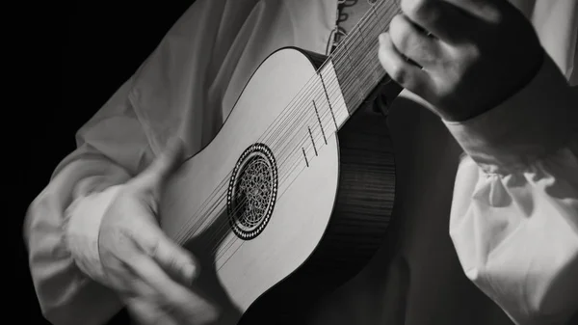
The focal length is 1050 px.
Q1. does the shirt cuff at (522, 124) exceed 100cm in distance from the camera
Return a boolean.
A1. False

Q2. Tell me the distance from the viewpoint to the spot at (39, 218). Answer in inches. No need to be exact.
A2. 46in, roughly.

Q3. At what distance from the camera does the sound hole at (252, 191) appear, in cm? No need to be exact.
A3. 98cm, roughly.

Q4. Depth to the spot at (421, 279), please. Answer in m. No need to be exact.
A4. The depth is 0.93m.

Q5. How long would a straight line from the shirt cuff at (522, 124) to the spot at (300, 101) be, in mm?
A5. Roughly 248mm.

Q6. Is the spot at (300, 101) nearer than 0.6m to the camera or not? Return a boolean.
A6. False

